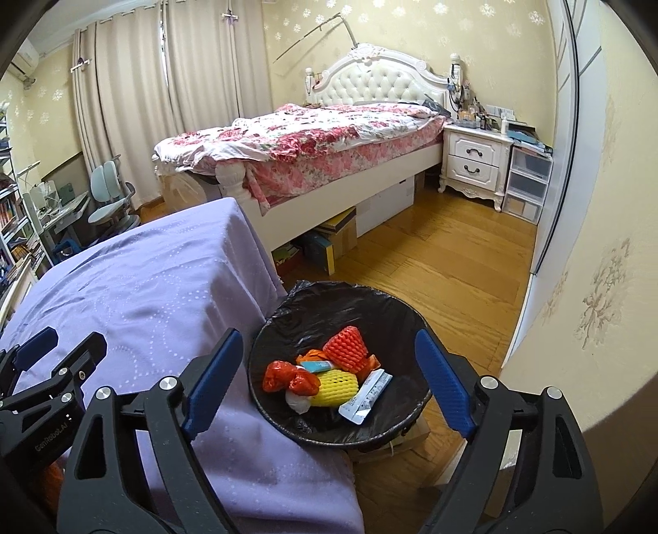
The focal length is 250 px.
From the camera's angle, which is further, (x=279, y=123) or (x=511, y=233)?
(x=511, y=233)

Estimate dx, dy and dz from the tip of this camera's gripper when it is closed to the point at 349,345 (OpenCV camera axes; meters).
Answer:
(0.028, 0.084, 0.237)

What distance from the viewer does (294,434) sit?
243mm

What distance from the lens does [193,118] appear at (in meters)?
2.267

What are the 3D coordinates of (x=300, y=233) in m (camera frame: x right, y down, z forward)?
(-0.122, -0.130, 1.015)

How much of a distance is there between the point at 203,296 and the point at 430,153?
1.771 m

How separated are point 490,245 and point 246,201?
130.0 centimetres

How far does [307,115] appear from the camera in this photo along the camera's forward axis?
1.576 metres

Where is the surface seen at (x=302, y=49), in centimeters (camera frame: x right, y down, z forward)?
(-35.8, -275.7, 234.1)

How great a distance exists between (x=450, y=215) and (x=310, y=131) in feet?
3.644

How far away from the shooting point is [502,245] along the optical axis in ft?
4.081

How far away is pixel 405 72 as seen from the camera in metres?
1.741

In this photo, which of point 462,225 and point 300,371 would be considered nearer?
point 300,371

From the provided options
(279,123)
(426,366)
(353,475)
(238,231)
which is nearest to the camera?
(426,366)

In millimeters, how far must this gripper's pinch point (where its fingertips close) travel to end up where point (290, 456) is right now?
194

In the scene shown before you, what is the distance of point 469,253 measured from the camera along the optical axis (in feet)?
3.997

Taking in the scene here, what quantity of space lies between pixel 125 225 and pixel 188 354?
2.571 meters

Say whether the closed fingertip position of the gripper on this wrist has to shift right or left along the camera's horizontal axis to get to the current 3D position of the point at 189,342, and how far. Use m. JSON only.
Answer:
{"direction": "left", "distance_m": 0.133}

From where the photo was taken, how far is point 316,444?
0.232 meters

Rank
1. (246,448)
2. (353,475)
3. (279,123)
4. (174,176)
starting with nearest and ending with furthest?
(246,448) < (353,475) < (279,123) < (174,176)

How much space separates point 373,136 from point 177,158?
0.948 m

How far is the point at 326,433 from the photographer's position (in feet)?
0.860

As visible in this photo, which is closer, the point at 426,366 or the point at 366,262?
the point at 426,366

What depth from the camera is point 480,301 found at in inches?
37.59

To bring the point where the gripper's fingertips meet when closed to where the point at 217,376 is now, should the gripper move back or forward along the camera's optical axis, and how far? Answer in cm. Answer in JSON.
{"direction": "back", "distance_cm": 4.9}

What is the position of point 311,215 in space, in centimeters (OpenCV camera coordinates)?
(-7.6, -20.6, 102.3)
